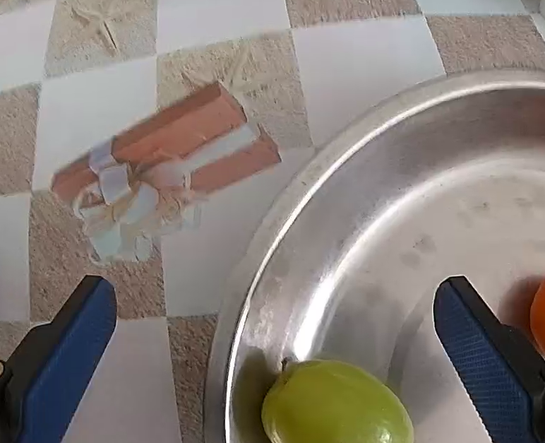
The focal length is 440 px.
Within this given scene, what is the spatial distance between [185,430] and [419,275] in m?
0.106

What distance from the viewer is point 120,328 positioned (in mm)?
163

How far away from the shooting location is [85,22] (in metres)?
0.203

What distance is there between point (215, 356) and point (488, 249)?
0.109 metres

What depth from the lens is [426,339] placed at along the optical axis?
151 millimetres

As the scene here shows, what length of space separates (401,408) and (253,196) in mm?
97

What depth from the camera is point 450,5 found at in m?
0.186

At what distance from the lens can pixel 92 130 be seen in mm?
186

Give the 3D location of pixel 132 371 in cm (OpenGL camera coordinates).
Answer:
(-5.4, -6.0, -15.8)

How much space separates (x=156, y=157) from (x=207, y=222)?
3.7 centimetres

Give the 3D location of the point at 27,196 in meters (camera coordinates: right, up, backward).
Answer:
(-0.116, 0.008, -0.181)

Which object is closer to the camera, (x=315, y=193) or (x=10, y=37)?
(x=315, y=193)

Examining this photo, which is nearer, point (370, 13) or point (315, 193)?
point (315, 193)

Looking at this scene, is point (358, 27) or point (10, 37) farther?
point (10, 37)

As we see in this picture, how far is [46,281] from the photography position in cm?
17.0

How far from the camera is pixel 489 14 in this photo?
183 mm

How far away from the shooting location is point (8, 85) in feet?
0.650

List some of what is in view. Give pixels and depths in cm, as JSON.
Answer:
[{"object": "round steel tray", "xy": [486, 130], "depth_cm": 15.0}]
